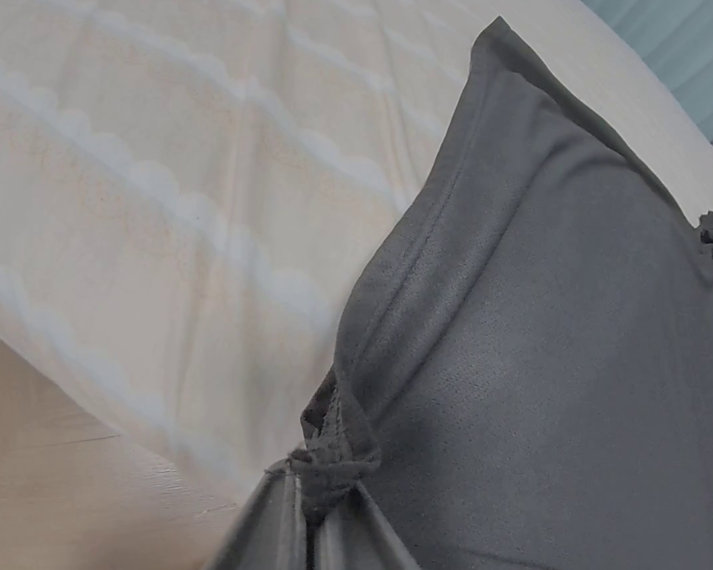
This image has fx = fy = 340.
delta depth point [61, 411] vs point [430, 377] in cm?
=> 24.3cm.
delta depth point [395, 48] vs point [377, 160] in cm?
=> 4.8cm.
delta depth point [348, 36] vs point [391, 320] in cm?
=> 6.7cm.
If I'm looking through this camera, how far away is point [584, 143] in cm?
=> 26.1cm.
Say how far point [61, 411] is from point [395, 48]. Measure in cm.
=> 63.0cm.
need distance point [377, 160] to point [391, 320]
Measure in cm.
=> 8.7cm.
